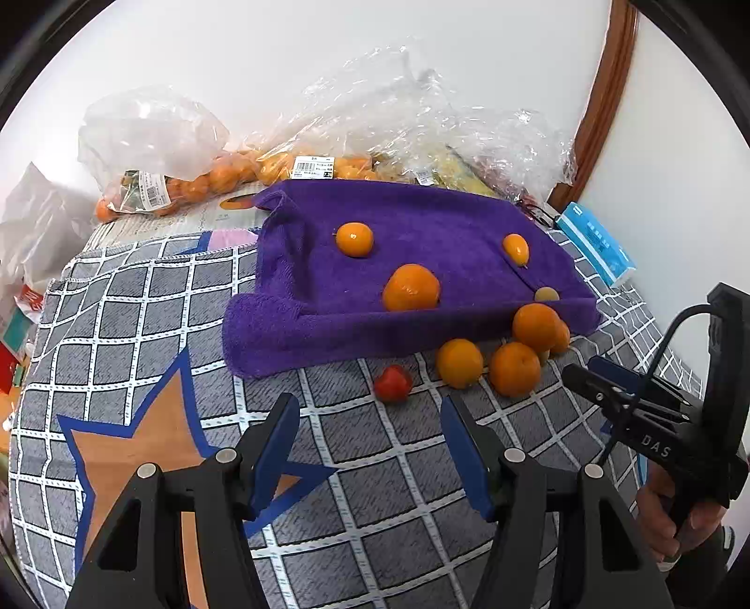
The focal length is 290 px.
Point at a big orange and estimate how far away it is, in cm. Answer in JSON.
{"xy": [535, 322], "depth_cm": 18.8}
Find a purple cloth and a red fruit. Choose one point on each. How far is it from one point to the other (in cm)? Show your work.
Purple cloth: at (313, 309), depth ≈ 17.2 cm
Red fruit: at (392, 385), depth ≈ 16.7 cm
Gap across the image ≈ 6.5 cm
Depth gap = 17.2 - 16.7 = 0.5 cm
Total distance = √(gap across the image² + depth gap²) = √(6.5² + 0.5²) = 6.5 cm
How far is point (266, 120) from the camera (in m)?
0.32
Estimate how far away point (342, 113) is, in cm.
31.3
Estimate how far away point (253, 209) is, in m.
0.29
